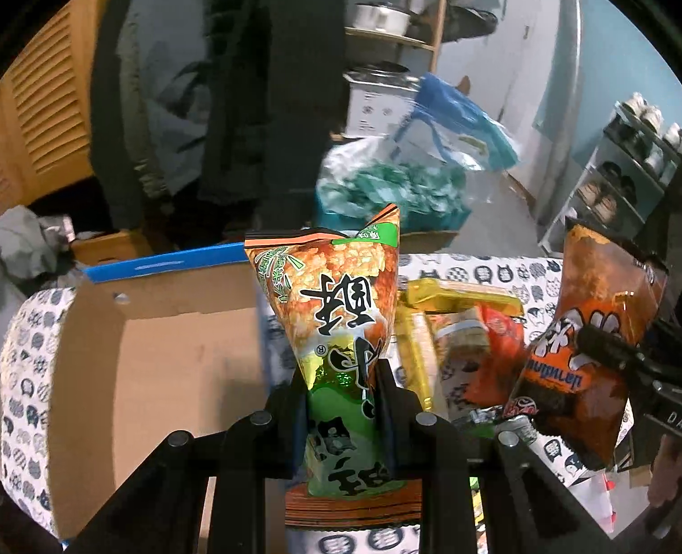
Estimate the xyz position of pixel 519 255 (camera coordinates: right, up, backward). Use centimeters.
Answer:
(80.2, 11.0, -106.2)

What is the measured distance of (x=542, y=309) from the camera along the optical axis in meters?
0.398

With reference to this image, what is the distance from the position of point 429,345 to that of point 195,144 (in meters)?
0.540

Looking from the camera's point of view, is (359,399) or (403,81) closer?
(359,399)

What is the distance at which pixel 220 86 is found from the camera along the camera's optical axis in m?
0.378

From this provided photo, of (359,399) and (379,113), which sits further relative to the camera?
(379,113)

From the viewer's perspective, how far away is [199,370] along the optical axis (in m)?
0.275

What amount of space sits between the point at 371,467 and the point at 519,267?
0.479m

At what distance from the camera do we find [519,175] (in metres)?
1.431

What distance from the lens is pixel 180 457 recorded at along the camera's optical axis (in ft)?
0.175

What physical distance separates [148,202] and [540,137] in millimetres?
1868

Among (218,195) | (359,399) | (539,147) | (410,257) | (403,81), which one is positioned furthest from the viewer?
(539,147)

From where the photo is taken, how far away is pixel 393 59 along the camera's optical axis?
28.29 inches

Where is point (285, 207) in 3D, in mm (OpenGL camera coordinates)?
(-91, 114, -436)

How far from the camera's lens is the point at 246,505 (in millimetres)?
41

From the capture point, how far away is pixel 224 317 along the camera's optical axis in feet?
1.057

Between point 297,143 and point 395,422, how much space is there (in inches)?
16.11

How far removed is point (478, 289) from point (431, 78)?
34.5cm

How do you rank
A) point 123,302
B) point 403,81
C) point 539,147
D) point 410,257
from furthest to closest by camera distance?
point 539,147 → point 403,81 → point 410,257 → point 123,302

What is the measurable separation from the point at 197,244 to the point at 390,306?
30.41 inches

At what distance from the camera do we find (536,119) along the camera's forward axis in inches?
45.53

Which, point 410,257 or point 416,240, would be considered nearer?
point 410,257

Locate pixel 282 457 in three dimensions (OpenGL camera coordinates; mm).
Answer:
(-16, -48, -61)
